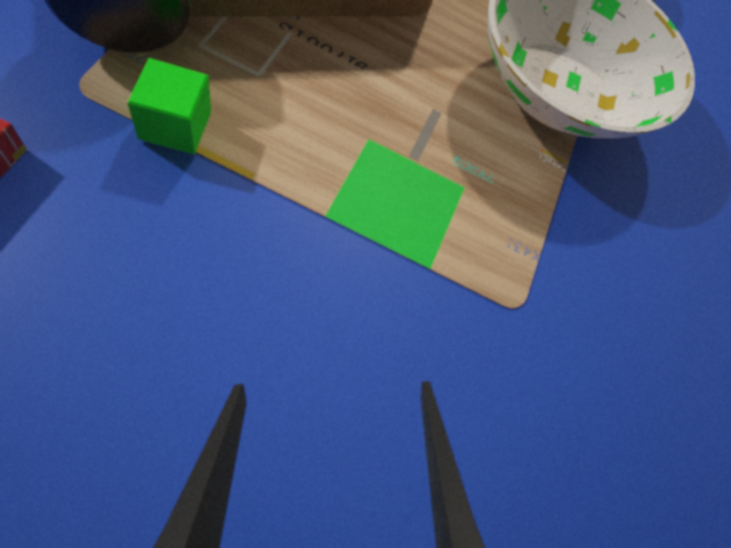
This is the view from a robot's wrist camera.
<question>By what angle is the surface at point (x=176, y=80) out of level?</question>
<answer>roughly 0 degrees</answer>
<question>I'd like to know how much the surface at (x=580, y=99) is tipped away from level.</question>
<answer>roughly 0 degrees</answer>
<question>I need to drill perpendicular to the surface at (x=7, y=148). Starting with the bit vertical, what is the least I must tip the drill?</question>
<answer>roughly 90 degrees</answer>
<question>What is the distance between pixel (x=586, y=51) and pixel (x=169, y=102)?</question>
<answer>roughly 13.6 inches</answer>
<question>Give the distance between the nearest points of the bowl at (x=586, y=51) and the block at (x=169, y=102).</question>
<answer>roughly 7.7 inches</answer>
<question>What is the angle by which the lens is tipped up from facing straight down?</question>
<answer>roughly 26 degrees</answer>
